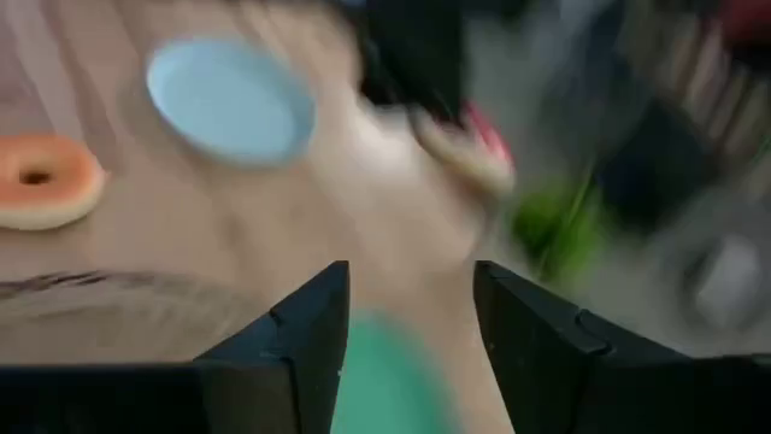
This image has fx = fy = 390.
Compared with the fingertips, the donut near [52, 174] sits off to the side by 26.8 cm left.
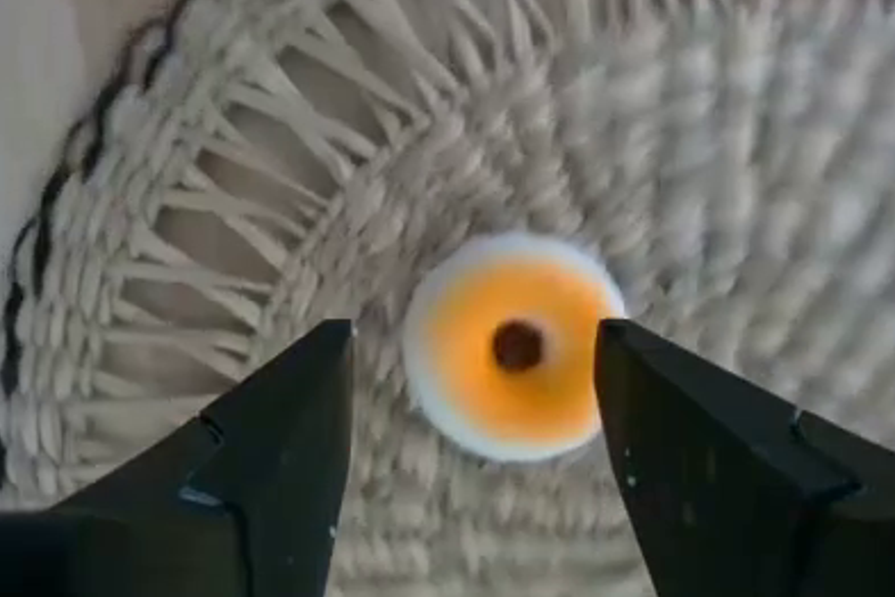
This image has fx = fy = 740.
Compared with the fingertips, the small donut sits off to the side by 0.8 cm right.
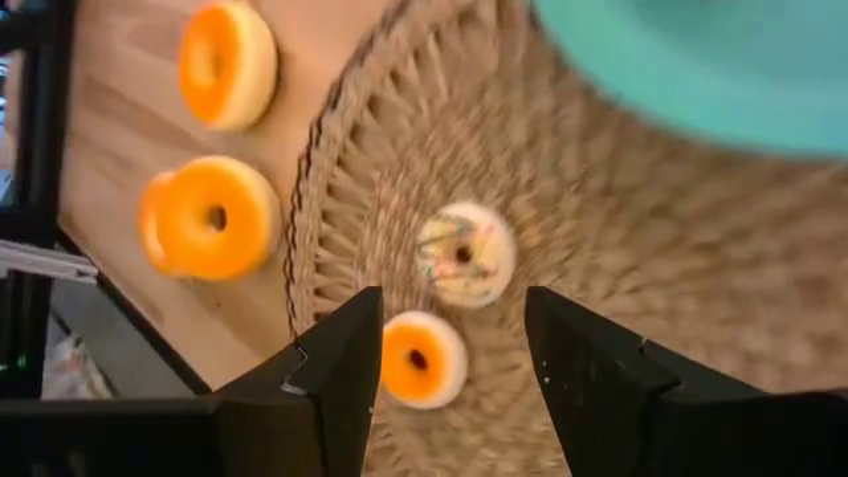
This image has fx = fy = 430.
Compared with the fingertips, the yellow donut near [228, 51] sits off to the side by 13.2 cm left.
